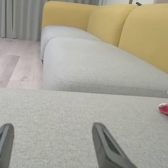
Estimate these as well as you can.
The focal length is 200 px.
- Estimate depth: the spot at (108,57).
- Around 1.03 m.
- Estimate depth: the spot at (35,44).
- Around 3.25 m.
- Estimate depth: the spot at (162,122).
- Around 0.38 m.
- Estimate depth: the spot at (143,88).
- Around 0.77 m.
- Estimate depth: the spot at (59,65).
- Around 0.86 m.
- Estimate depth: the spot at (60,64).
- Around 0.87 m.
